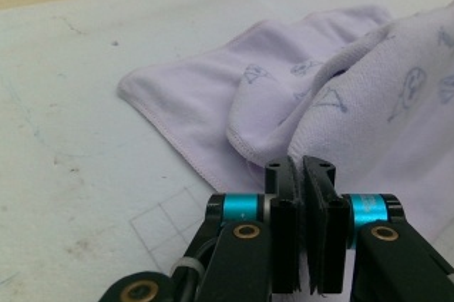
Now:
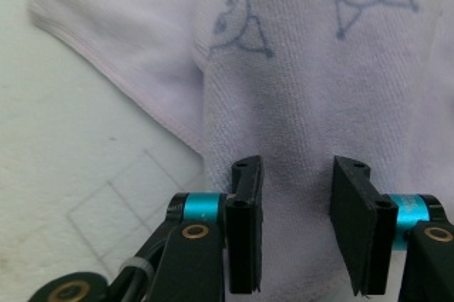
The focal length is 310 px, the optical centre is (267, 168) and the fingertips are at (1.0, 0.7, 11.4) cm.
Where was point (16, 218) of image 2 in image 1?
[96, 218]
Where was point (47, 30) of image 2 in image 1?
[129, 102]
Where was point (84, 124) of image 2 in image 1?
[146, 165]
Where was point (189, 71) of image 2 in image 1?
[221, 142]
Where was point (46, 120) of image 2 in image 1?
[121, 159]
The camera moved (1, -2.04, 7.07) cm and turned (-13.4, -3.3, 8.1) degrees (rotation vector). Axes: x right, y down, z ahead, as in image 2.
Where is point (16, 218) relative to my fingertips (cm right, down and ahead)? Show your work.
Same point in image 1: (96, 218)
Lens distortion: small
Without the rotation = (96, 218) rotated by (13.4, 3.3, -8.1) degrees = (125, 166)
Disparity in x = 125 - 16 = 109 px
Pixels from centre = 125 - 267 = -142 px
Depth = (focal length * move right - pixels from centre * move ahead) / disparity = (310 * 1 - (-142) * 7.07) / 109 = (310 - (-1003.94)) / 109 = 1313.94 / 109 = 12.1 cm
Right of the camera ≈ -10.0 cm
Down from the camera ≈ 2.0 cm
From the fingertips = (right, down, depth) - fingertips = (-10.0, 2.0, 12.1) - (1.0, 0.7, 11.4) = (-11.0, 1.3, 0.7) cm
Between the fingers? no
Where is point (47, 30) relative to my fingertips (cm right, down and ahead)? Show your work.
Same point in image 1: (129, 102)
Lens distortion: small
Without the rotation = (129, 102) rotated by (13.4, 3.3, -8.1) degrees = (127, 44)
Disparity in x = 127 - 47 = 80 px
Pixels from centre = 127 - 267 = -140 px
Depth = (focal length * move right - pixels from centre * move ahead) / disparity = (310 * 1 - (-140) * 7.07) / 80 = (310 - (-989.8)) / 80 = 1299.8 / 80 = 16.2 cm
Right of the camera = (x - centre x) * depth / focal length = (47 - 267) * 16.2 / 310 = -11.5 cm
Down from the camera = (y - centre y) * depth / focal length = (30 - 168) * 16.2 / 310 = -7.2 cm
From the fingertips = (right, down, depth) - fingertips = (-11.5, -7.2, 16.2) - (1.0, 0.7, 11.4) = (-12.5, -7.9, 4.8) cm
Between the fingers? no
